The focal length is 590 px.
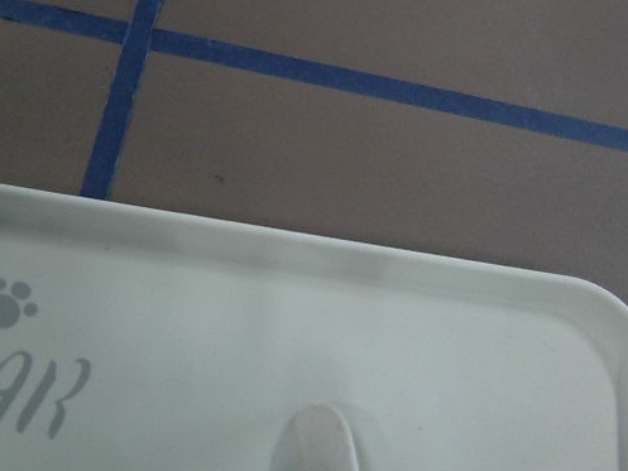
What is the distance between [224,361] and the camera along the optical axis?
188 millimetres

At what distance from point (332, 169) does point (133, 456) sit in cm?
11.6

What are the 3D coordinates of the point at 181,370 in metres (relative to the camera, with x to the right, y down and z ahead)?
(-0.042, 0.043, 0.185)

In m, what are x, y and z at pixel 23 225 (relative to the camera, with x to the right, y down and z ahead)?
(-0.094, -0.003, 0.186)

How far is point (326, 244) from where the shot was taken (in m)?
0.194

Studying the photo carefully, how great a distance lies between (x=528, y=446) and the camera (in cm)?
19.6

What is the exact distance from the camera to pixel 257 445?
18.3 cm

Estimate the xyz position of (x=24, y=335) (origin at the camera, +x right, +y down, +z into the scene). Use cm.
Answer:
(-9.0, 3.1, 17.9)

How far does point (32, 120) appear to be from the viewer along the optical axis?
7.90 inches

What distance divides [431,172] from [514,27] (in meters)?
0.079

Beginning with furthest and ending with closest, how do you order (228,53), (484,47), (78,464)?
(484,47)
(228,53)
(78,464)

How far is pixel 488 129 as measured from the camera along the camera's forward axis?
0.231m

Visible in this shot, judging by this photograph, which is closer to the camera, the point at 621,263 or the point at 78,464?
the point at 78,464

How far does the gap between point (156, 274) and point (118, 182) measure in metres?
0.036

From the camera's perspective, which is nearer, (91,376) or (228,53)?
(91,376)

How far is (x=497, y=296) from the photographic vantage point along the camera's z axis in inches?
8.18

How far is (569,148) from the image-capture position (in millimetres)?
235

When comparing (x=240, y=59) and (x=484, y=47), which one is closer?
(x=240, y=59)

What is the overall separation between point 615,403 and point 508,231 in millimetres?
68

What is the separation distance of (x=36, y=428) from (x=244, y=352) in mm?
66

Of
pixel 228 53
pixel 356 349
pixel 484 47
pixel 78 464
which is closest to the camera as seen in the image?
pixel 78 464

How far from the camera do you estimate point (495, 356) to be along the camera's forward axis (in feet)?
0.666
